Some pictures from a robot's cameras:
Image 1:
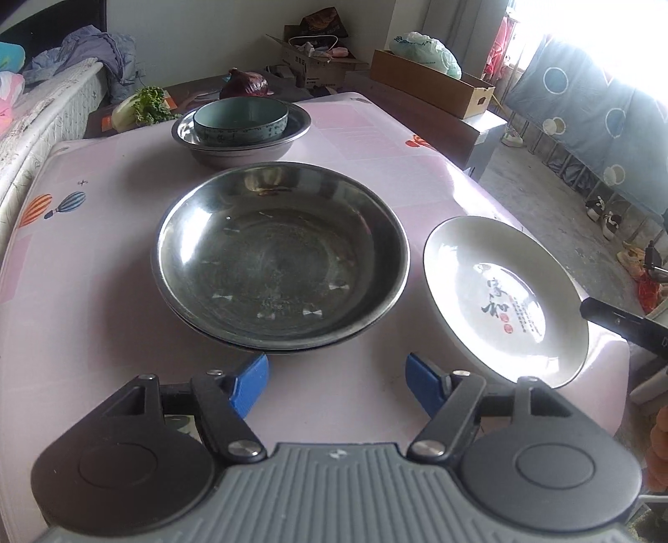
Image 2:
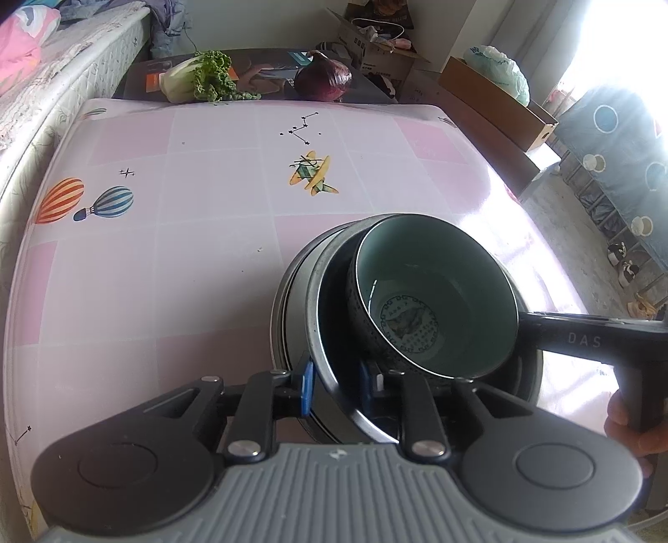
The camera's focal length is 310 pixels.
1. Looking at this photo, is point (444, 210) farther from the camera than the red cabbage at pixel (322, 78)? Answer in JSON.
{"value": false}
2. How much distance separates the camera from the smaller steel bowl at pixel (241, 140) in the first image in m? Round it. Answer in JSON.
{"value_m": 0.29}
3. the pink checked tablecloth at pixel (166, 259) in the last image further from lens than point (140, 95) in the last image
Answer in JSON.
{"value": false}
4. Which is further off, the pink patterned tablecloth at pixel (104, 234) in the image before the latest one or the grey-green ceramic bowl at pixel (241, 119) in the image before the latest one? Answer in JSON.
{"value": "grey-green ceramic bowl"}
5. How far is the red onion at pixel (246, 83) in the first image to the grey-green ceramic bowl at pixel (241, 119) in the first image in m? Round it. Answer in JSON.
{"value_m": 0.22}
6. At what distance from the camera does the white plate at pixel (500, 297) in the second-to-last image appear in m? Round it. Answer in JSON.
{"value_m": 0.26}
